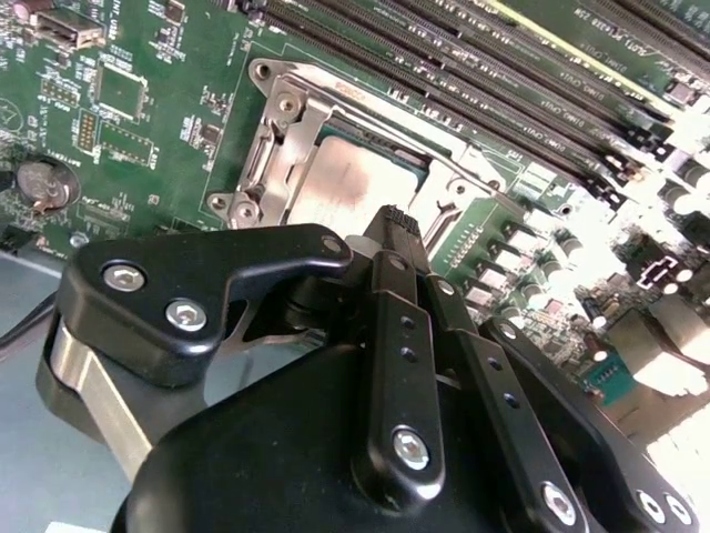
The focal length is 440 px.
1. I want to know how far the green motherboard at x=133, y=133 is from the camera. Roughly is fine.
17 cm
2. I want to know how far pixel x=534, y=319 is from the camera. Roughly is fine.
20 cm
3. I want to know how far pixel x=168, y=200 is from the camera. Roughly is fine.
18 cm
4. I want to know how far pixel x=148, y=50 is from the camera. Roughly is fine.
15 cm
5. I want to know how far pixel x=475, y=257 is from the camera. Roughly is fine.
19 cm
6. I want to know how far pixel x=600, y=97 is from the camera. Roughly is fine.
15 cm
